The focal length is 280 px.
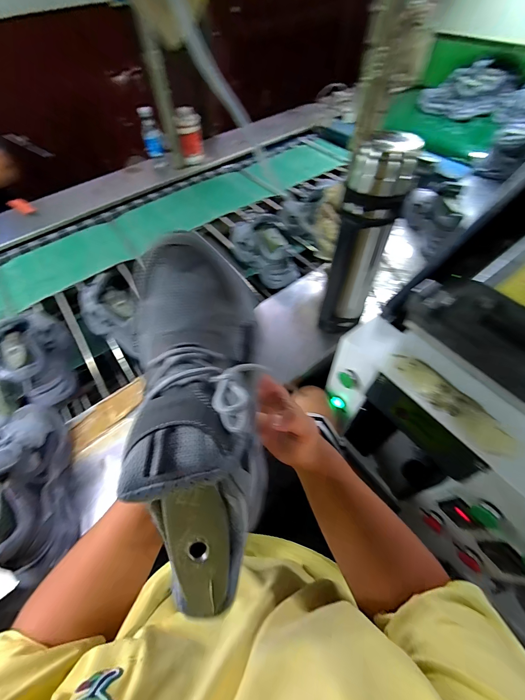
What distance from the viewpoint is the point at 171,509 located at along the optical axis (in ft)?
0.584

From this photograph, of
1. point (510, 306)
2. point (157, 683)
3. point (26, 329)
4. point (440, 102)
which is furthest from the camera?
point (440, 102)

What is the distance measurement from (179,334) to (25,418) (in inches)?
21.26

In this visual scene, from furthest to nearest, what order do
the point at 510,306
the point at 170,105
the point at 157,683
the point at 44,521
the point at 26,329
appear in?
the point at 170,105
the point at 26,329
the point at 44,521
the point at 510,306
the point at 157,683

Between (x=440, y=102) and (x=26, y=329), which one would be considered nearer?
(x=26, y=329)

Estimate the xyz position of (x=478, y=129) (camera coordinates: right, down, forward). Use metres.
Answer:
(1.071, -1.097, 1.412)

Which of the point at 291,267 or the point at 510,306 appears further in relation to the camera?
the point at 291,267

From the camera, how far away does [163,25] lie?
0.885ft

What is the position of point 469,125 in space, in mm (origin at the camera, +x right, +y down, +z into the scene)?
(1039, -1128, 1427)

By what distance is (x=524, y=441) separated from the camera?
432mm

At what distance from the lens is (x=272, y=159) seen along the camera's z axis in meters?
1.337

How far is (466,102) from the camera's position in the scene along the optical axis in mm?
1370

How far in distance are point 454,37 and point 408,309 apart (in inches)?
79.77

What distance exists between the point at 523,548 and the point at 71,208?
1602 mm

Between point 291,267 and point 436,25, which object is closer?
point 291,267

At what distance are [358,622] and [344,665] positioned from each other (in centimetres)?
6.3

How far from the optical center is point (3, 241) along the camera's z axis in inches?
41.25

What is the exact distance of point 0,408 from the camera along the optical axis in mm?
618

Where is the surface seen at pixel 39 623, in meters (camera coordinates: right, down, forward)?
(-0.221, 0.272, 0.282)

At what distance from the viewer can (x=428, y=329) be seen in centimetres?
51.8

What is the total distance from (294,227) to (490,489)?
909mm

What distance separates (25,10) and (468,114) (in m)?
2.254

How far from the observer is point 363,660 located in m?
0.203
